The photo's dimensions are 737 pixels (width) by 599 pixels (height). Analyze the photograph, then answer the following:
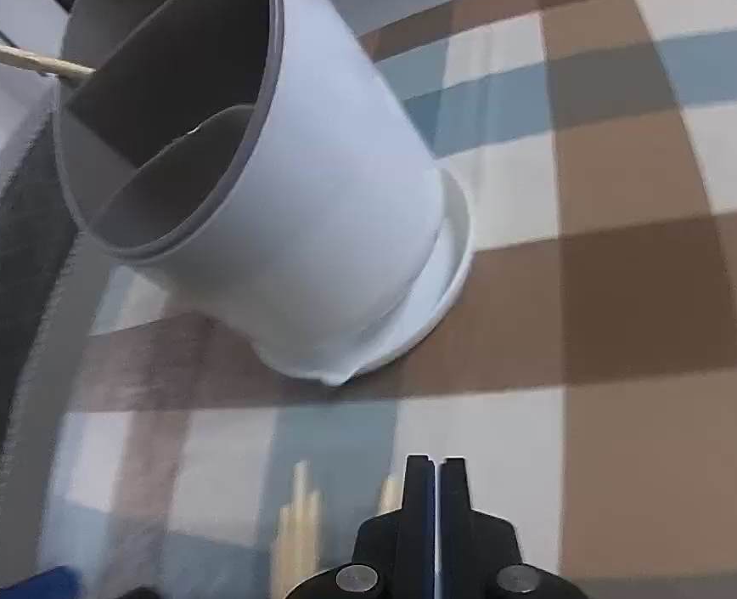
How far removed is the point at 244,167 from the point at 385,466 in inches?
4.66

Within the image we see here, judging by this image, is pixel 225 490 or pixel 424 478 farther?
pixel 225 490

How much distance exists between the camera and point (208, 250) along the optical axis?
143 mm

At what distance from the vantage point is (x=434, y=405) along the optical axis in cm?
19.0

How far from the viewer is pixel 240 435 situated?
23.6cm

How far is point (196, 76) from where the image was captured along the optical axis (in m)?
0.17

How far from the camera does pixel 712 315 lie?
0.15 metres

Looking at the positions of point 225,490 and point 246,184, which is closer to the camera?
point 246,184

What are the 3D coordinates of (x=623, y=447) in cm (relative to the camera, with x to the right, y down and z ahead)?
(7.9, 4.6, 14.5)

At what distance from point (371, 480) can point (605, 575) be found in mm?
92

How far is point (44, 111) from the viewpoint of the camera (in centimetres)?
83.6

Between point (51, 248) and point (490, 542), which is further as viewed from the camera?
point (51, 248)

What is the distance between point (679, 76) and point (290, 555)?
0.913ft

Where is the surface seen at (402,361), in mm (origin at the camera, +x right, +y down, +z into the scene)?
(13, 25, 208)

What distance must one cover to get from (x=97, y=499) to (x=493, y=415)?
25.3 centimetres

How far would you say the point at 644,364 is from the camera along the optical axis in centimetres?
15.4

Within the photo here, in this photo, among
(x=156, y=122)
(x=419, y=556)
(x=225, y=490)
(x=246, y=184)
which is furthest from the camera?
(x=225, y=490)

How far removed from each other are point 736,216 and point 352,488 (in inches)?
7.10

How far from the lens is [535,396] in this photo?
17.0cm

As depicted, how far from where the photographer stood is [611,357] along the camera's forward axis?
162mm

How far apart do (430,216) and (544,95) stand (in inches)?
4.63

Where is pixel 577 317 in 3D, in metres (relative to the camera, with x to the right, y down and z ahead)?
(0.074, 0.006, 0.176)

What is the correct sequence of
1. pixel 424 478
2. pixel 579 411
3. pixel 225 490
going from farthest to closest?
pixel 225 490
pixel 579 411
pixel 424 478
